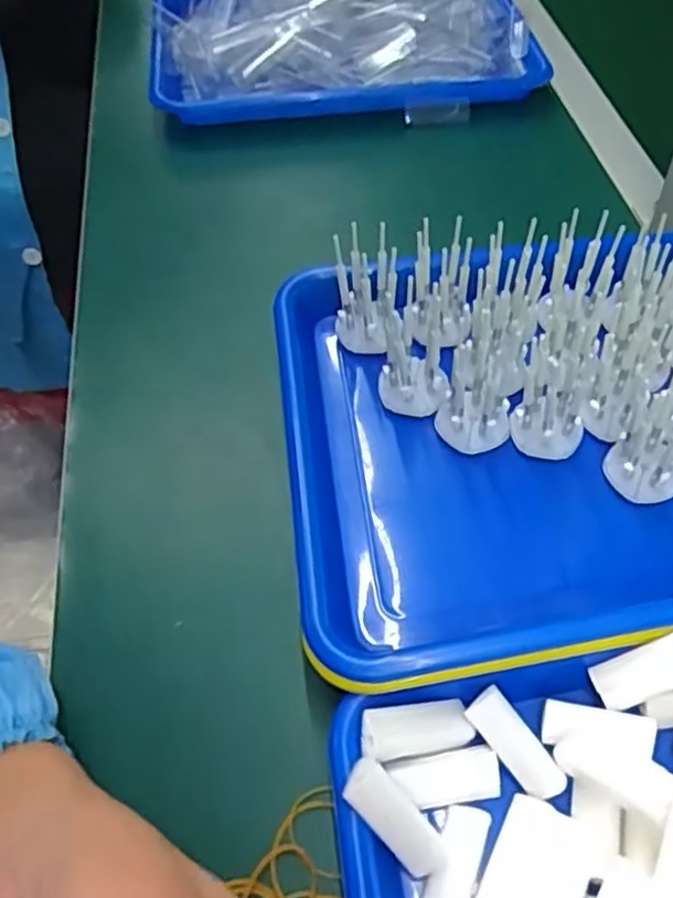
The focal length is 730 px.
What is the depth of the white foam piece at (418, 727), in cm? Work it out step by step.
Endpoints: (361, 741), (473, 727)
True size ≈ 4.5 cm
Apparent size = √((473 − 361)² + (741 − 727)²) = 113 px
Distance = focal length × true size / apparent size = 730 × 4.5 / 113 = 29.1 cm
